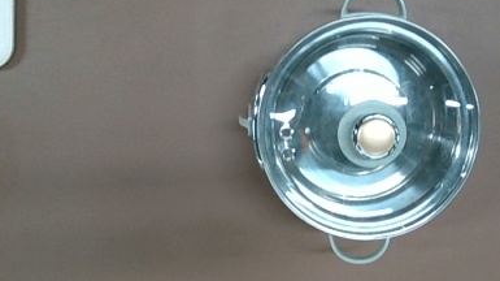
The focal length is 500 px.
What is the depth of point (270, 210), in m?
0.680
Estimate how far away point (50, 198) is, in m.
0.663
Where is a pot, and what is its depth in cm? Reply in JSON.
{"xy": [368, 142], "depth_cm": 48.9}
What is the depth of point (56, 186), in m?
0.661
